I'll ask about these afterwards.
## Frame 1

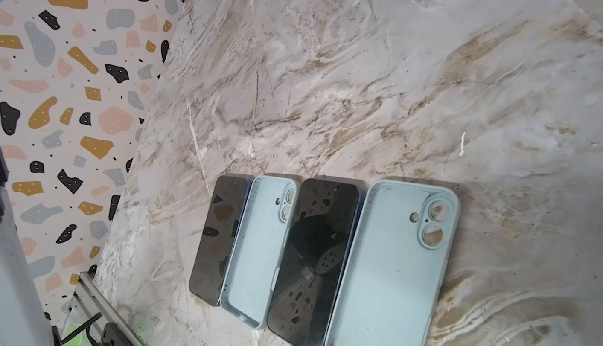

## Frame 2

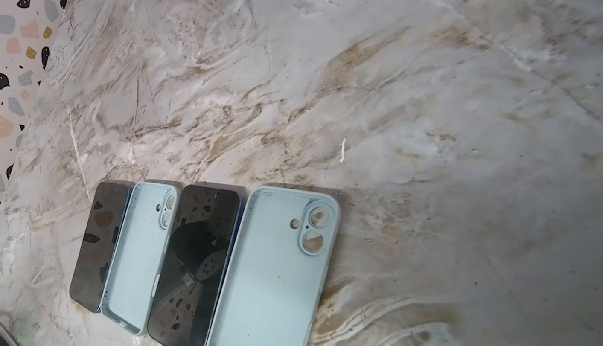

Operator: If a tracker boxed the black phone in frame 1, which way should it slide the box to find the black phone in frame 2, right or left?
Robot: left
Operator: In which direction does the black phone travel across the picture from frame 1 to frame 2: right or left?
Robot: left
